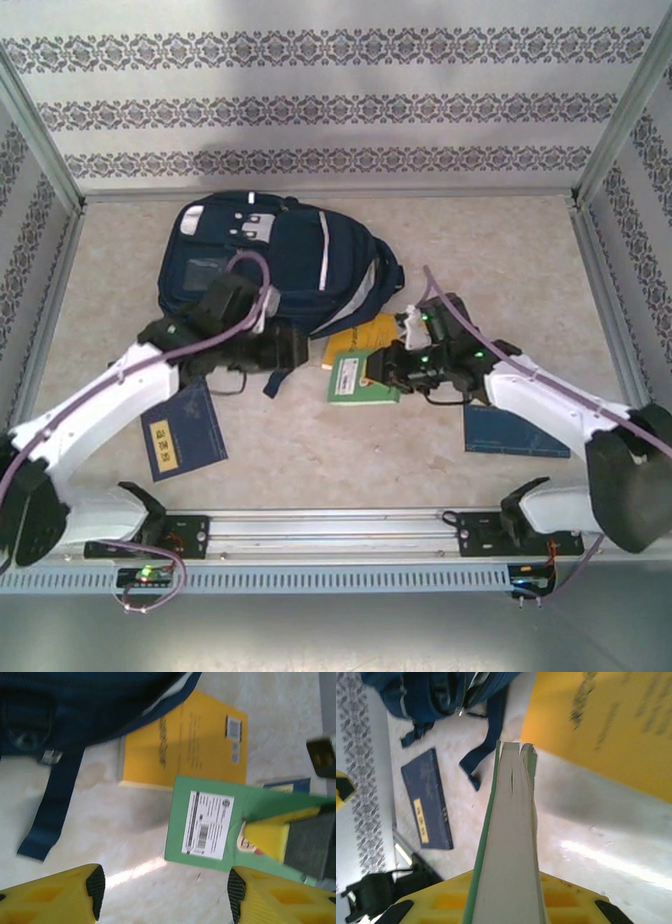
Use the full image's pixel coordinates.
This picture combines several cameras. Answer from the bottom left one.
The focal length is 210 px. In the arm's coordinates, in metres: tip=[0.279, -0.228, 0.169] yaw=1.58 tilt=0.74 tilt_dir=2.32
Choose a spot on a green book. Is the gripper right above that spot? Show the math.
Green book: at (210, 824)
Spot straight below the gripper: (85, 833)
Offset right in the picture ≈ 0.093 m
Offset up in the picture ≈ 0.012 m
Picture right, in the arm's axes = (cos(yaw), sin(yaw)) = (cos(1.58), sin(1.58)) = (-0.009, 1.000)
Picture up, in the arm's axes = (-sin(yaw), cos(yaw)) = (-1.000, -0.009)
Move = offset right * picture right + offset up * picture up = 0.093 * (-0.009, 1.000) + 0.012 * (-1.000, -0.009) = (-0.013, 0.093) m
Goal = tip + move = (0.279, -0.228) + (-0.013, 0.093) = (0.266, -0.135) m
Distance to move = sqrt((-0.013)^2 + 0.093^2) = 0.094 m
Lined up (within 0.02 m)? 0.094 >= 0.02, so no
